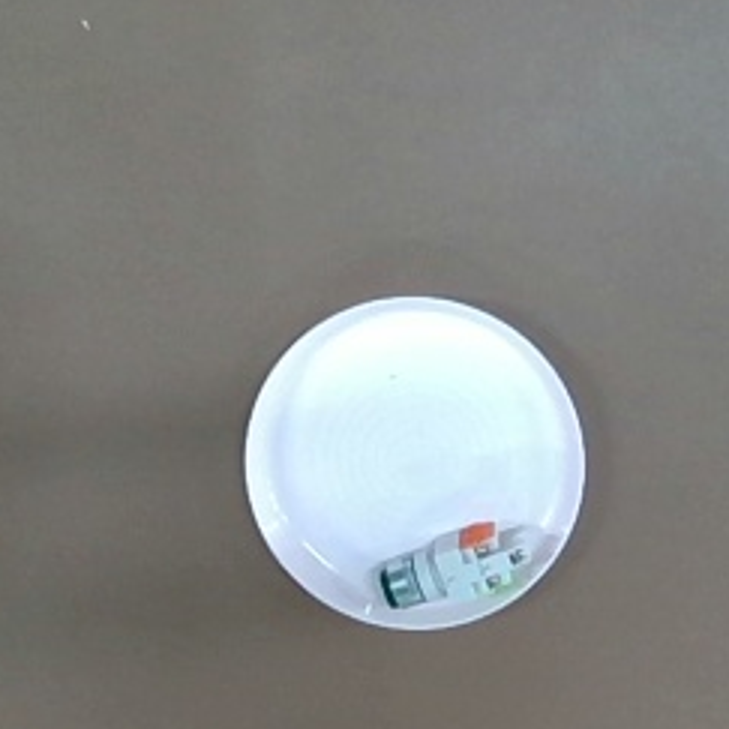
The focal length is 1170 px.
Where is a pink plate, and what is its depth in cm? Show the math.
Pixel: (403, 400)
Edges: (244, 465), (586, 465)
Size in the image = 586 - 244 = 342 px
Actual size ~ 18.6 cm
Distance from the camera = focal length * actual size / size in the image = 1170 * 18.6 / 342 = 63.6 cm
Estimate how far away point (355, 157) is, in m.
0.619
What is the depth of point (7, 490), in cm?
66.1
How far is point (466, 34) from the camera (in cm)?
60.5
